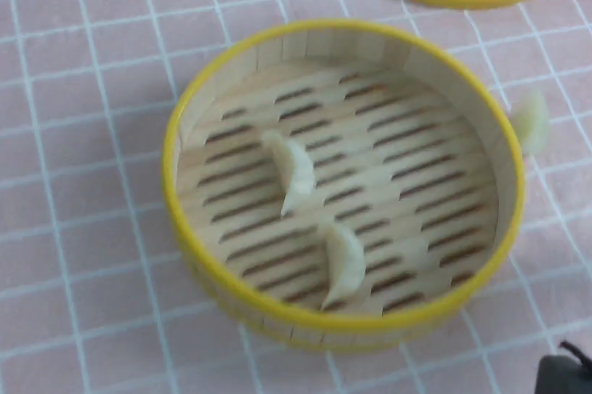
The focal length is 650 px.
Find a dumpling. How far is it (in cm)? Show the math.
Pixel: (290, 156)
Edge pixels: (282, 135), (300, 201)
Size in pixels = sqrt((300 - 282)^2 + (201 - 135)^2) = 68 px
True size: about 4.6 cm
Distance = focal length * true size / size in pixels = 650 * 4.6 / 68 = 44.0 cm
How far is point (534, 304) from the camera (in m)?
0.438
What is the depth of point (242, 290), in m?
0.357
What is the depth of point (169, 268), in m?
0.420
